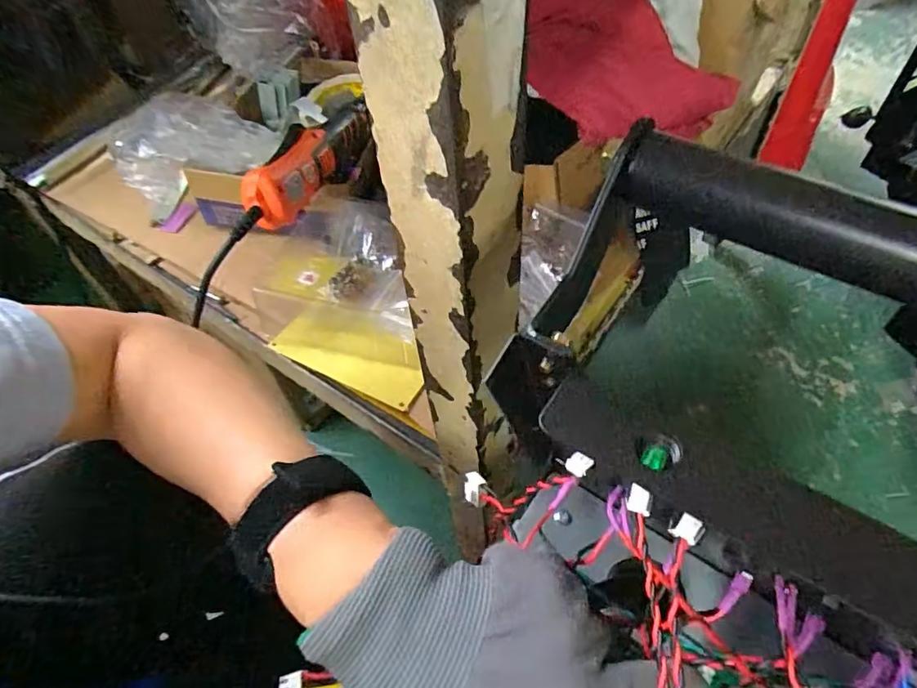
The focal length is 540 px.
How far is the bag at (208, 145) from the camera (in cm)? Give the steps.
Edges: (150, 217), (282, 138)
Actual span ≈ 15.8 cm
Span in the image = sqrt((282 - 150)^2 + (217 - 138)^2) = 154 px
Distance = focal length * actual span / span in the image = 540 * 15.8 / 154 = 55.4 cm
